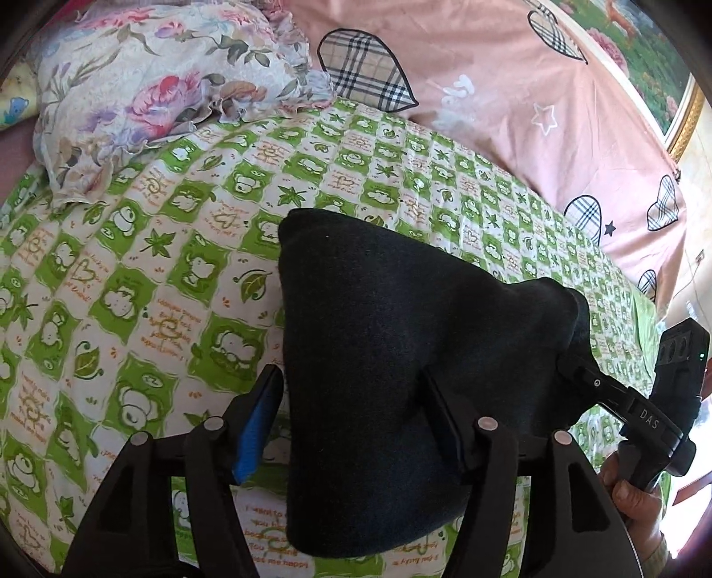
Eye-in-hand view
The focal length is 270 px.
In terms of depth, which comes first from the camera: the green-checked bed sheet located at (x=133, y=276) or the spot at pixel (x=323, y=380)? Tell me briefly. The spot at pixel (x=323, y=380), I think.
In terms of depth, which comes first from the camera: the spot at pixel (x=281, y=511) or the spot at pixel (x=152, y=251)? Tell me briefly. The spot at pixel (x=281, y=511), I think.
In terms of depth, which comes first from the camera: the spot at pixel (x=337, y=447) or the spot at pixel (x=387, y=332)? Tell me briefly. The spot at pixel (x=337, y=447), I think.
In terms of depth, which comes first from the camera: the spot at pixel (x=481, y=434) or the spot at pixel (x=266, y=387)? Tell me briefly. The spot at pixel (x=481, y=434), I think.
